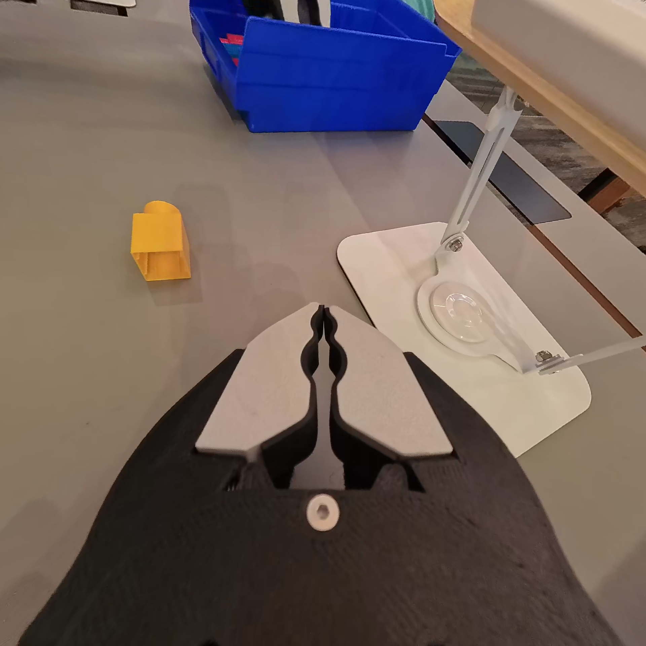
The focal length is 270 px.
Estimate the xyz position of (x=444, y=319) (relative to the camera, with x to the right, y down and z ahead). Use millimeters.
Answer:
(105, -3, 234)

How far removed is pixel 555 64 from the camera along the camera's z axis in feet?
0.372

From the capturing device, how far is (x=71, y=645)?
37 millimetres

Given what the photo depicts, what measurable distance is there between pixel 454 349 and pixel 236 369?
193mm

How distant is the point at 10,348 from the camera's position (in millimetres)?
165

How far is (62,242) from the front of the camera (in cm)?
20.7

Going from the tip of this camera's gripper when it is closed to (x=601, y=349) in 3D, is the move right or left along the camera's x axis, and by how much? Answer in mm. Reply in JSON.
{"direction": "right", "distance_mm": 169}

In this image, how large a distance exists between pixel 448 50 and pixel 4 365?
0.551 metres

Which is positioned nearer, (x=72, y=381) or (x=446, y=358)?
(x=72, y=381)

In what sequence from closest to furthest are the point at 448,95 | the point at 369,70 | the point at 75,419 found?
the point at 75,419
the point at 369,70
the point at 448,95

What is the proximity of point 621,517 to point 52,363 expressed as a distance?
1.288ft

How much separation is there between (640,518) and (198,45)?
0.742 metres

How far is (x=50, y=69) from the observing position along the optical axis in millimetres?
311

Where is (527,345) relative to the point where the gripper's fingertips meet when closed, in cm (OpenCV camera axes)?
(18.3, 2.8, 9.8)

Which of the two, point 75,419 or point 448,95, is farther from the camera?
point 448,95

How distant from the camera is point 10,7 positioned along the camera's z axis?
1.180 ft

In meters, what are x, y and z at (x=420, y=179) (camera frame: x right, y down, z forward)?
(0.130, -0.192, 0.361)

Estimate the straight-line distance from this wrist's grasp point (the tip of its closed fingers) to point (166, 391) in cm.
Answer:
11.4

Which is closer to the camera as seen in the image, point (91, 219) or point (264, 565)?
point (264, 565)

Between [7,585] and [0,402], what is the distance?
0.088 meters

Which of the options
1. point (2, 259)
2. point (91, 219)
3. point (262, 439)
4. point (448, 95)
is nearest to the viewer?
point (262, 439)

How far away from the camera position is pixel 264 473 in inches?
2.34

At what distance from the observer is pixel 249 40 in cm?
25.2

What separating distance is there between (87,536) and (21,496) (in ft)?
0.128

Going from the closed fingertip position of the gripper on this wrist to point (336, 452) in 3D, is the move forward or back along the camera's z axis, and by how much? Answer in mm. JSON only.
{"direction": "back", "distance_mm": 68}

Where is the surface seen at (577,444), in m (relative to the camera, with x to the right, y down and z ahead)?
(0.199, 0.095, 0.212)

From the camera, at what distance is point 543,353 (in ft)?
0.716
